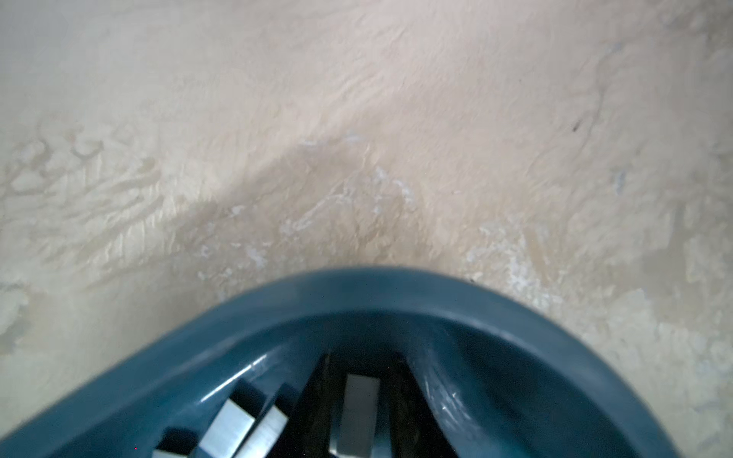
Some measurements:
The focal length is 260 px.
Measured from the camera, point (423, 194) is 10.4 centimeters away.
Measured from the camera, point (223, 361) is 9.5 centimeters away.
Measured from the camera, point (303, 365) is 9.7 centimeters away.
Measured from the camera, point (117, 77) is 10.7 centimeters away.
